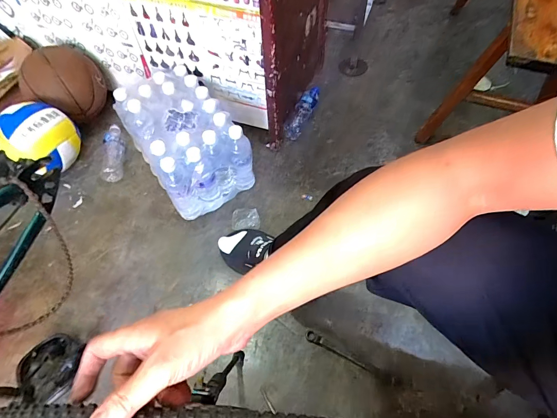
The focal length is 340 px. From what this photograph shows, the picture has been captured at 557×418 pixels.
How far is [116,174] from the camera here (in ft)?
3.290

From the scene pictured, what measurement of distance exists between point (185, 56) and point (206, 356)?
89.8 cm

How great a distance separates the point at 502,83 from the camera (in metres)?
1.162

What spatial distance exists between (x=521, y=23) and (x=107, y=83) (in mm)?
1178

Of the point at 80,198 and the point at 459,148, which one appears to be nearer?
the point at 459,148

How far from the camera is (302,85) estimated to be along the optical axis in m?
1.194

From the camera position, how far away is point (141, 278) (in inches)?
33.58

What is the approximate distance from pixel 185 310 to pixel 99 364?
0.095m

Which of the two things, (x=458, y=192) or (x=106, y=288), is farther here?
(x=106, y=288)

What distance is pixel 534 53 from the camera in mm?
648

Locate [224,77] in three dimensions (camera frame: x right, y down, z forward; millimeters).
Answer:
(-155, -378, 970)

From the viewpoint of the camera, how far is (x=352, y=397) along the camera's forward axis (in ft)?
2.287

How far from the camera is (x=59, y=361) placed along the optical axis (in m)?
0.725

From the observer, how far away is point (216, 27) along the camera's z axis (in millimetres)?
835

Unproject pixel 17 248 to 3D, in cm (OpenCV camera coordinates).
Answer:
(-39.4, 6.0, 50.9)

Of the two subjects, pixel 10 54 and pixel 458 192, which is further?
pixel 10 54

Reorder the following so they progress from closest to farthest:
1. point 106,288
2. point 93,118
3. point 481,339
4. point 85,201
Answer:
point 481,339 < point 106,288 < point 85,201 < point 93,118

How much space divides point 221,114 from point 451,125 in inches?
27.57

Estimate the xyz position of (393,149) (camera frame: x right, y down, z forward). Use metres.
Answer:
(0.361, -0.186, 1.055)

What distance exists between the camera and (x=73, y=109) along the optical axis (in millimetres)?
1032

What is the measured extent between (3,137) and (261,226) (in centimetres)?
70.5

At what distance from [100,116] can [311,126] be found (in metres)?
0.715

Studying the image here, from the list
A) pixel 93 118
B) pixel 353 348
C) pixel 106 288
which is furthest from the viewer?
pixel 93 118
